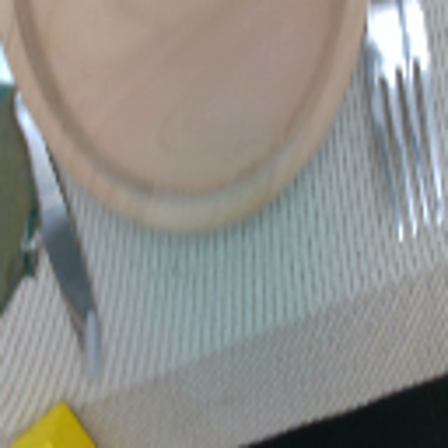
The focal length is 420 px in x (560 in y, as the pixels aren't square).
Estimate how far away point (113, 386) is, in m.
0.203
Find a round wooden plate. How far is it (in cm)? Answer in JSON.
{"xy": [173, 113], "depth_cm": 16.6}
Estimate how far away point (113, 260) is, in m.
0.186
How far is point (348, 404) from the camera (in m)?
0.202
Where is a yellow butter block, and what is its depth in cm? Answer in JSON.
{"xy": [61, 428], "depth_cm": 19.9}
